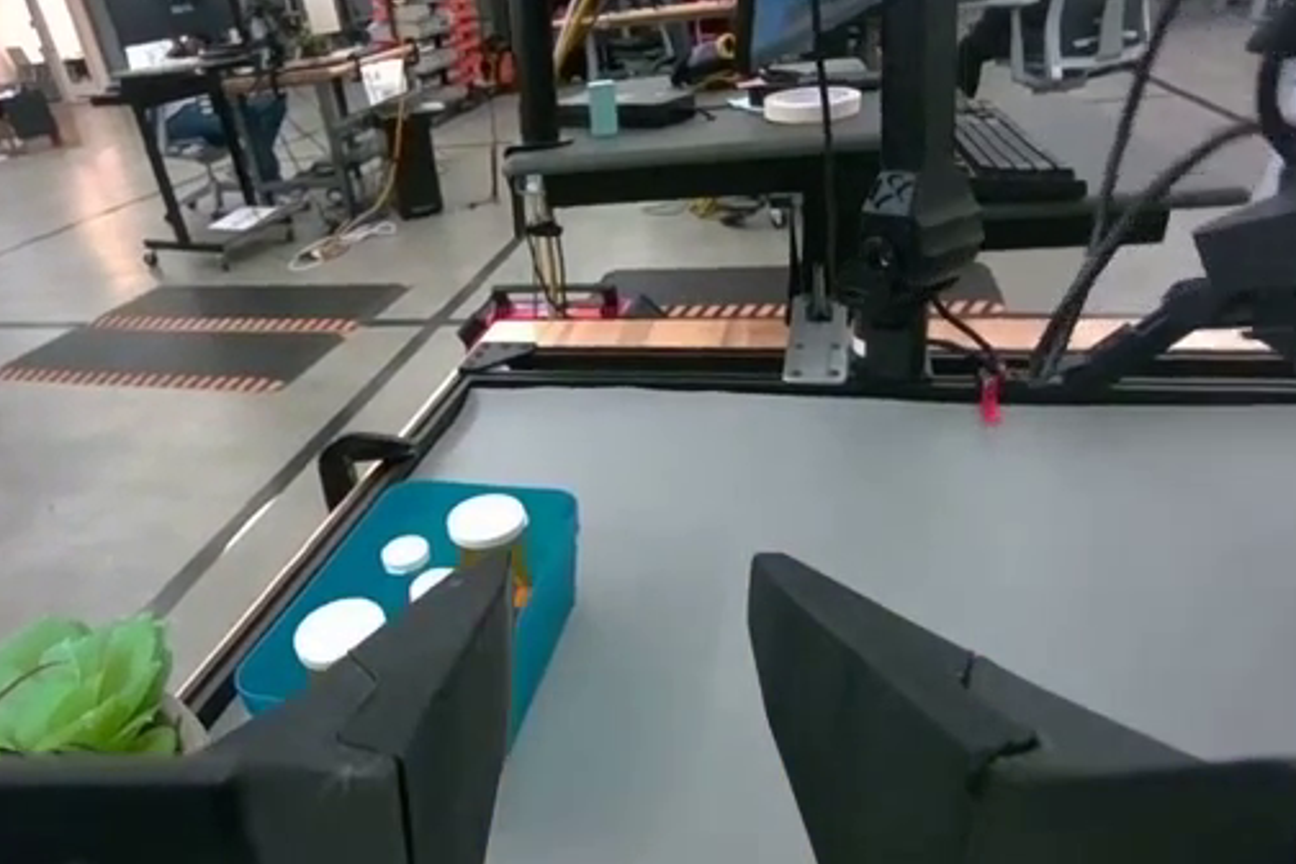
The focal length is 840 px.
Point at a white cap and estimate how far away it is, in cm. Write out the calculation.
Position in the image: (322, 633)
Endpoints: (299, 659), (368, 601)
Span in pixels = sqrt((368 - 299)**2 + (659 - 601)**2) = 90 px
Real span ~ 4.3 cm
Distance from the camera = focal length * real span / span in pixels = 840 * 4.3 / 90 = 40.1 cm
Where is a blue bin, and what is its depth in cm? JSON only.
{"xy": [412, 507], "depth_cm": 52.5}
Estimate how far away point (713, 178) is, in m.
0.935
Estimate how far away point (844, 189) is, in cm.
87.5
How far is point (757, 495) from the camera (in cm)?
57.8
